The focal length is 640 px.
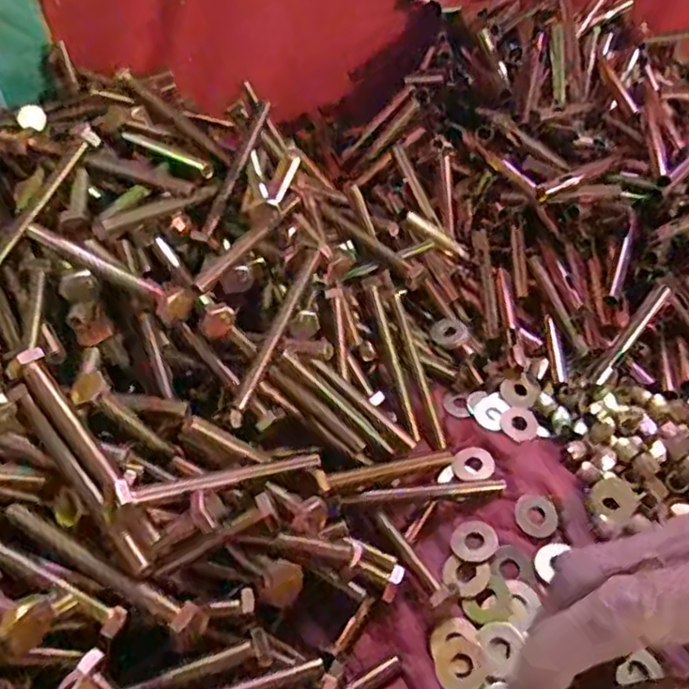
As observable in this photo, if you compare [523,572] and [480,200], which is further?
[480,200]

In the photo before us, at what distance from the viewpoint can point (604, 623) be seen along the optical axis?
18.4 centimetres

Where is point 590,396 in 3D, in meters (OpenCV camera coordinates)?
(0.158, 0.033, 0.400)

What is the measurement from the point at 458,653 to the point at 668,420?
7.64 inches

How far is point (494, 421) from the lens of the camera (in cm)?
40.2

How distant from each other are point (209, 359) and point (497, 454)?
17.5 cm

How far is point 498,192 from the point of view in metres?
0.459

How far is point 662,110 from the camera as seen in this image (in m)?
0.461

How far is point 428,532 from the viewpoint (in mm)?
351

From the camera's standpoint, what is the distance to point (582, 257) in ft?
1.450

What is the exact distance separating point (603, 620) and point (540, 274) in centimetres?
30.3

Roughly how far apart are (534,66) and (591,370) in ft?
0.744

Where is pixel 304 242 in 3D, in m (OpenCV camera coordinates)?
(-0.022, -0.059, 0.366)

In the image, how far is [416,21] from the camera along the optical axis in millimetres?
514

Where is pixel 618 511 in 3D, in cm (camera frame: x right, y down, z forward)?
(15.3, 9.2, 35.0)

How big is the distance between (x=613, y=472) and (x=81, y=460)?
0.927 ft

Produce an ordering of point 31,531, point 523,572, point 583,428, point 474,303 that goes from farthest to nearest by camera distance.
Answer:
point 474,303 → point 583,428 → point 523,572 → point 31,531

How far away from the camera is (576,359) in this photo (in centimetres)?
41.8

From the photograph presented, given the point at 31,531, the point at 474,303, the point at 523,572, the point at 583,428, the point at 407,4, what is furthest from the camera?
the point at 407,4

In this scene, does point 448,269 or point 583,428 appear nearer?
point 583,428

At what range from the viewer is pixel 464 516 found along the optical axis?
1.169ft

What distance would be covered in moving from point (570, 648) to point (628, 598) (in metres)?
0.023

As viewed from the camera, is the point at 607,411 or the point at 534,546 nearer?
the point at 534,546
